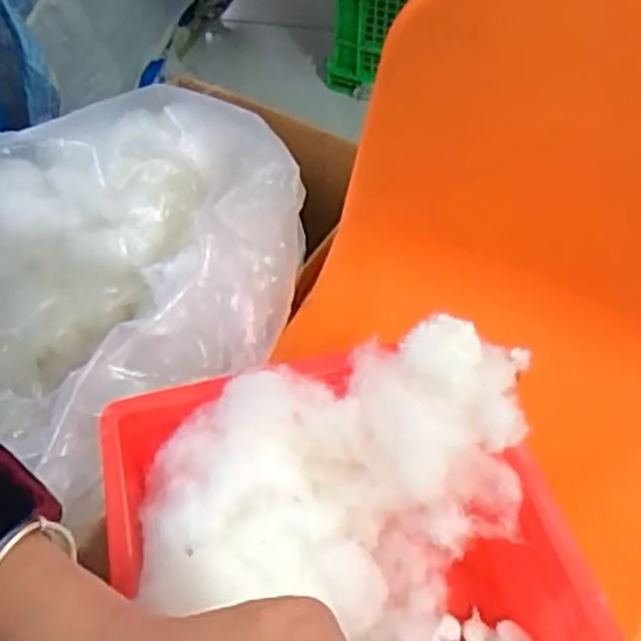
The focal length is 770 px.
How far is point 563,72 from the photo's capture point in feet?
1.82

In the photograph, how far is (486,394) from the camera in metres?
0.45

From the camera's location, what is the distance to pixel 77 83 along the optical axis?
927mm

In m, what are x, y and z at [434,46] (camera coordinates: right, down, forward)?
(0.084, -0.208, 0.566)

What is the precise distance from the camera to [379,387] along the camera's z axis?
0.46m

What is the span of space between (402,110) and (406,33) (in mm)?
71

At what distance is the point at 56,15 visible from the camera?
86.2 centimetres

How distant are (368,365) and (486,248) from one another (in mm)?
234

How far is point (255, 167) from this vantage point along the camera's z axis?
2.087 ft

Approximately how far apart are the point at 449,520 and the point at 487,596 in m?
0.09

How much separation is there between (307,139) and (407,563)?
48.8cm

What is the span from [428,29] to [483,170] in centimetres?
13.3

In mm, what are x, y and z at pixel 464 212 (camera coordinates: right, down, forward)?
(120, -95, 662)

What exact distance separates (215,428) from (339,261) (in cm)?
28.5

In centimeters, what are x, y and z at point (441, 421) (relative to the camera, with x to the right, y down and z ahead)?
(6.4, 5.2, 44.1)

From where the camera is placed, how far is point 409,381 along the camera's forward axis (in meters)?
0.45

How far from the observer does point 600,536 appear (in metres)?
0.60

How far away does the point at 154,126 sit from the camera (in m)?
0.75
